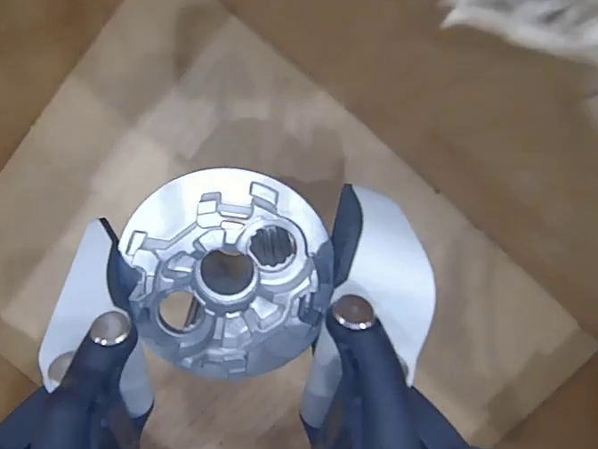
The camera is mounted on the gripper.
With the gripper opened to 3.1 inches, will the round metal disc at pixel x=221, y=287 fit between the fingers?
Yes

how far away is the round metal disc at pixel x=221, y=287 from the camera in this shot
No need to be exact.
Looks like 4 inches.

